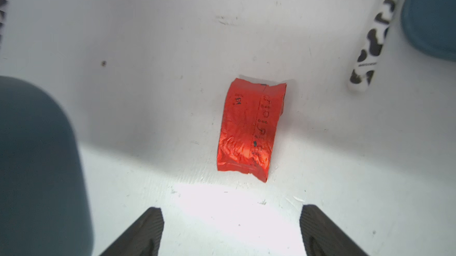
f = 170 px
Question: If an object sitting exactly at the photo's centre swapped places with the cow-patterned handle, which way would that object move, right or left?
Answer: right

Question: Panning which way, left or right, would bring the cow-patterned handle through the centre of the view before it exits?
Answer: right

